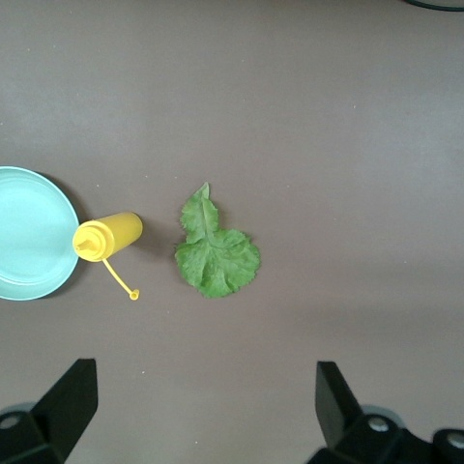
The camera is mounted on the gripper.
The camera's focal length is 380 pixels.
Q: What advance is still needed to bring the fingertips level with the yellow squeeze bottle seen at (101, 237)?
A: 10.2 in.
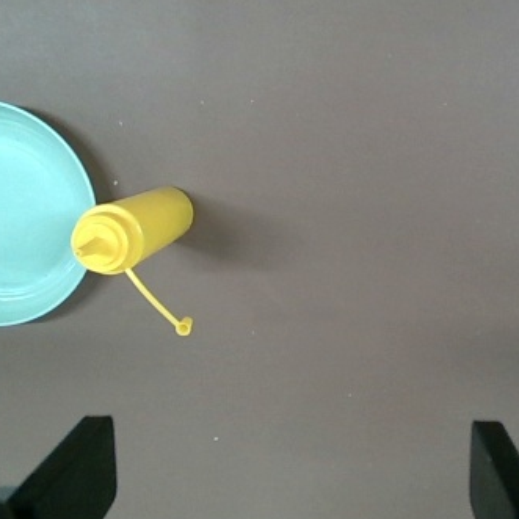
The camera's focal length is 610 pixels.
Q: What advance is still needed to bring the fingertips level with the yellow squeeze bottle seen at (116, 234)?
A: 8.9 in.
